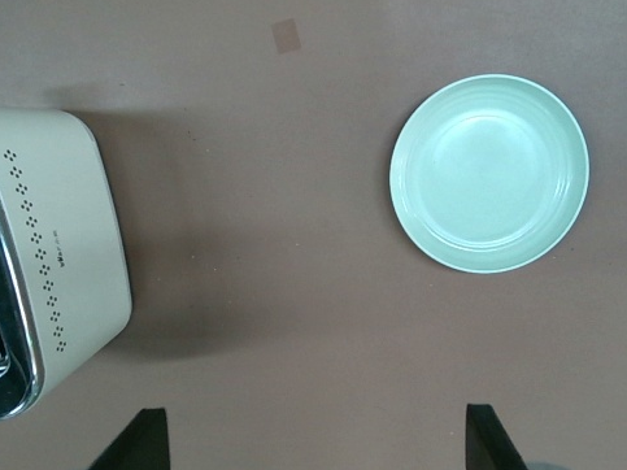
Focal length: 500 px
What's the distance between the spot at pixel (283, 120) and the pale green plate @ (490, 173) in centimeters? Close to 22.0 cm.
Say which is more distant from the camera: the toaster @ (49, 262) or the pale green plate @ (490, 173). I think the pale green plate.
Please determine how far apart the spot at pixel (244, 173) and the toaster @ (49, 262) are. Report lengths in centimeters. Straight line: 20.1 cm.
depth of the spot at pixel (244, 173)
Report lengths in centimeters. The depth is 53.8 cm.
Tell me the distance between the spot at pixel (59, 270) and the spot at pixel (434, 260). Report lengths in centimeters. About 35.8 cm apart.
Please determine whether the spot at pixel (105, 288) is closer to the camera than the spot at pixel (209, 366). Yes
